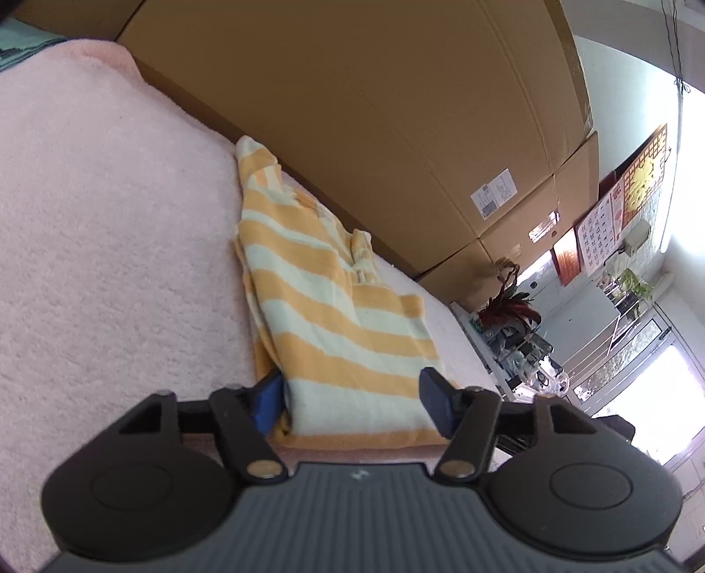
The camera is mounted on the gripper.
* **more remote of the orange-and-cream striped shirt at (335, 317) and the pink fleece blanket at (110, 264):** orange-and-cream striped shirt
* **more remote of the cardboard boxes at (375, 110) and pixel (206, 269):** cardboard boxes at (375, 110)
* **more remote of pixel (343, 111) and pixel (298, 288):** pixel (343, 111)
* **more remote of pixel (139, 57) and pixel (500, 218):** pixel (500, 218)
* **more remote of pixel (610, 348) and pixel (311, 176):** pixel (610, 348)
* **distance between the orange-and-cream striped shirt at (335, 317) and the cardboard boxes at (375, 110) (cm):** 32.2
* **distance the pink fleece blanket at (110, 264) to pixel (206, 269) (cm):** 6.6
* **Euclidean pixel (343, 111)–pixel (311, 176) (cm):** 10.6
